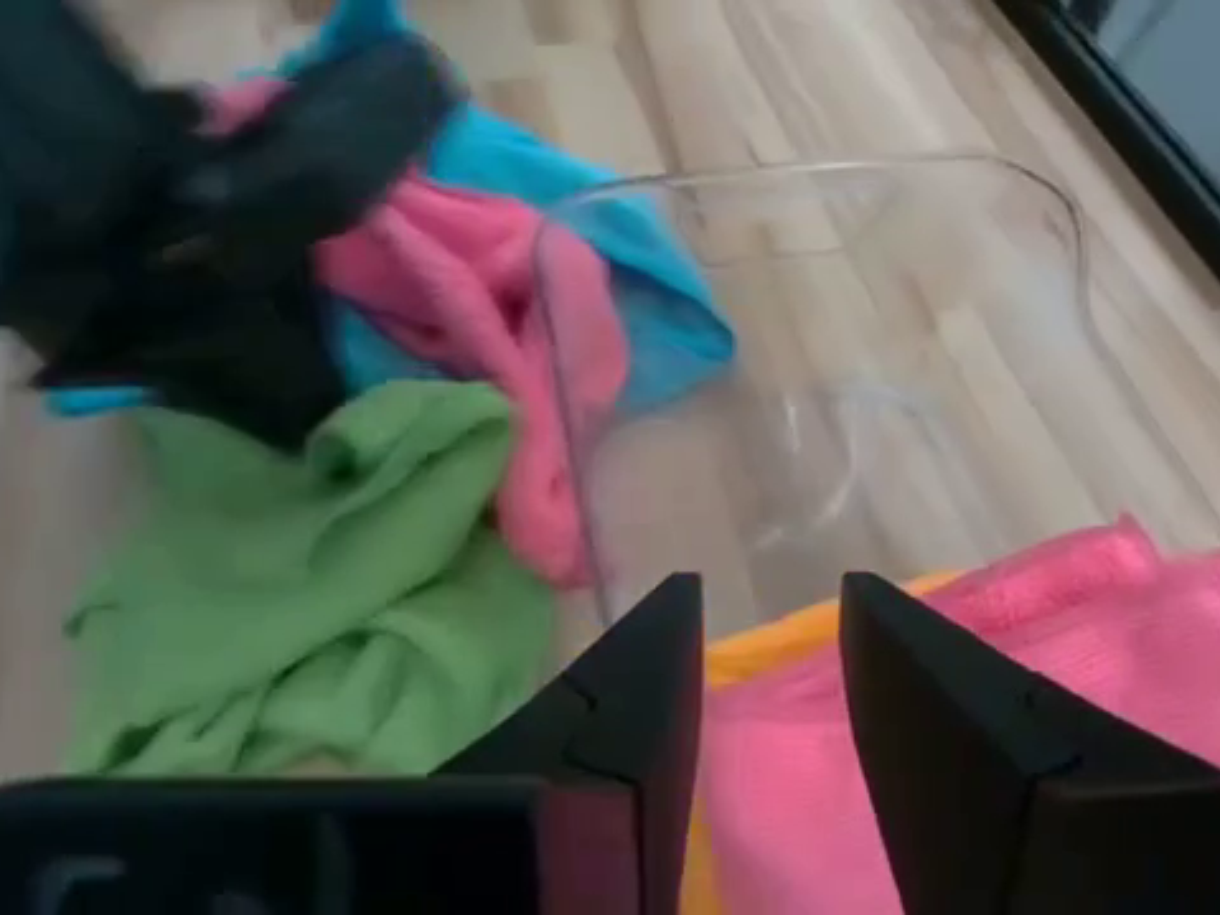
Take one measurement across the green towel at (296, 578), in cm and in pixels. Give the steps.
Actual span: about 13.1 cm
Edge pixels: (97, 578), (535, 578)
Span in the image = 535 - 97 = 438 px
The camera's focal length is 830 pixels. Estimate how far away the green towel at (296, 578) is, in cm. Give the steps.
Depth = focal length * actual span / span in the image = 830 * 13.1 / 438 = 24.8 cm
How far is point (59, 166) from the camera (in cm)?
16.5
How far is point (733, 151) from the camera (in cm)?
41.6
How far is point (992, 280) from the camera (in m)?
0.387
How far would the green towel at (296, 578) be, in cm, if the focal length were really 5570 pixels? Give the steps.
Depth = focal length * actual span / span in the image = 5570 * 13.1 / 438 = 166.6 cm
